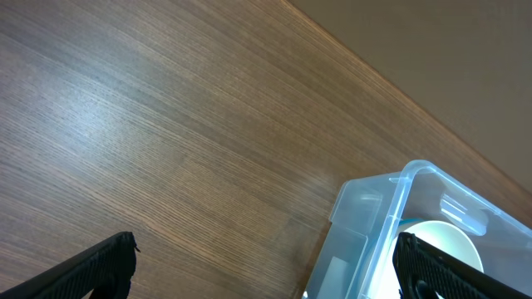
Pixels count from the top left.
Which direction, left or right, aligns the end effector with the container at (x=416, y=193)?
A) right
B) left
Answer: A
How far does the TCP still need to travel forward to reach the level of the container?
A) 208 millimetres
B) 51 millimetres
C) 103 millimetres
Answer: A
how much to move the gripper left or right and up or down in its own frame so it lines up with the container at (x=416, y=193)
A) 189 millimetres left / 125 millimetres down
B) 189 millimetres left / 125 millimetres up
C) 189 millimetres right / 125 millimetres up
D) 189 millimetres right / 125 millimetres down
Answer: D
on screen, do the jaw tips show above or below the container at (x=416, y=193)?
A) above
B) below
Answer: B
